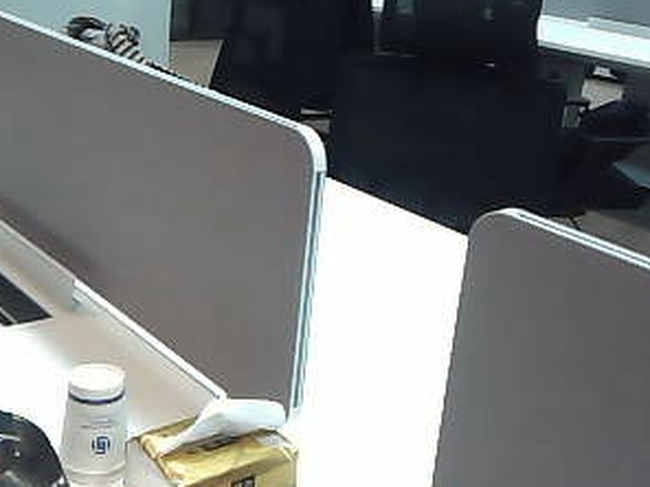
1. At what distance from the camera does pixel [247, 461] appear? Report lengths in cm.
92.0 cm
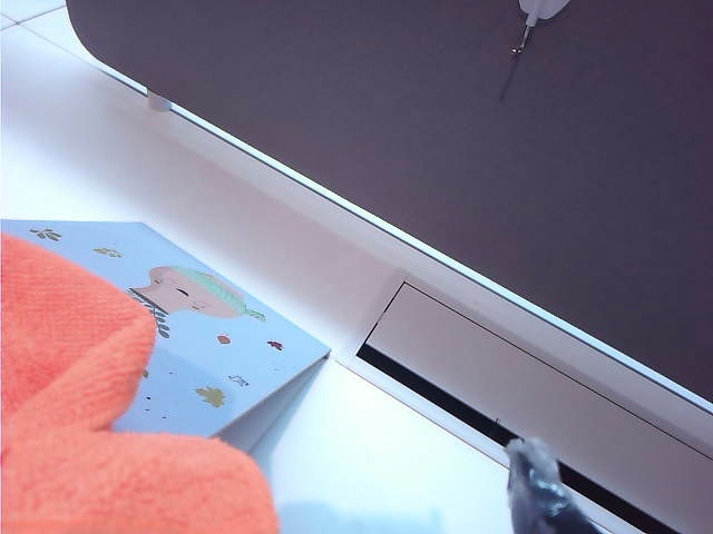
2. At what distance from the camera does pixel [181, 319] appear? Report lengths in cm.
31.5 cm
